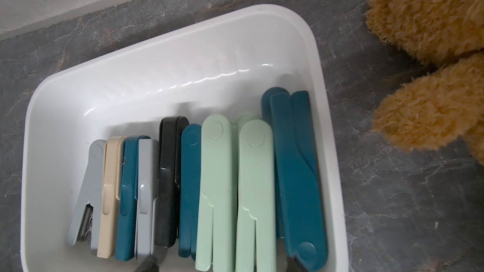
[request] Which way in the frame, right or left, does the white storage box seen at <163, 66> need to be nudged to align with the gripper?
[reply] Right
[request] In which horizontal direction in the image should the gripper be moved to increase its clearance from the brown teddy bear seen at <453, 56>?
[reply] Left
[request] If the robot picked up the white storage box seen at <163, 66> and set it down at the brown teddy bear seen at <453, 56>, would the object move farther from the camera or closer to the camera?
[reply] Closer
